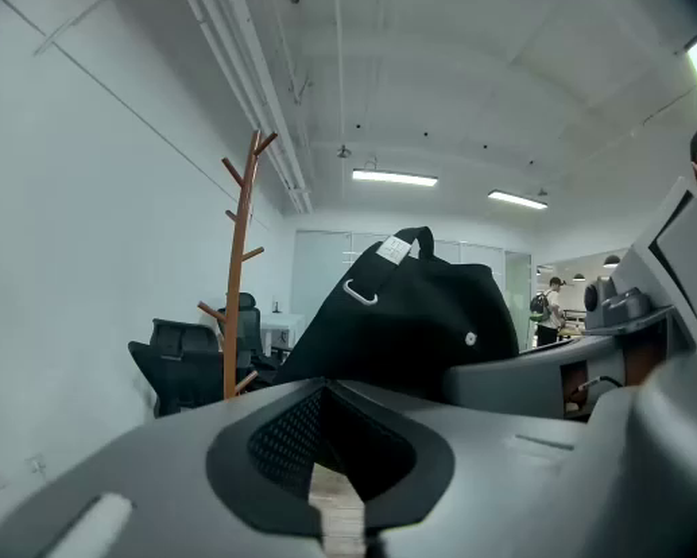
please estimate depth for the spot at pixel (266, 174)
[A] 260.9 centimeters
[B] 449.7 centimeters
A
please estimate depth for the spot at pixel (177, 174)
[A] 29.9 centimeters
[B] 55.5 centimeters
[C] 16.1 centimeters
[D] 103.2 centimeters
D
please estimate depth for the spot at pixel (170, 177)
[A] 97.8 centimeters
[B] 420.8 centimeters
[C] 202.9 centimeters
A
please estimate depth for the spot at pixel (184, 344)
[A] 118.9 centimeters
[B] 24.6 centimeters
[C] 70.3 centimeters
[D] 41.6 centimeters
C
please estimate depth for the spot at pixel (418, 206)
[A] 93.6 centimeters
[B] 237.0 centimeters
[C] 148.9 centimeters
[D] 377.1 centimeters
D
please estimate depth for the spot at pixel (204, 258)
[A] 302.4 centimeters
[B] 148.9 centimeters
B
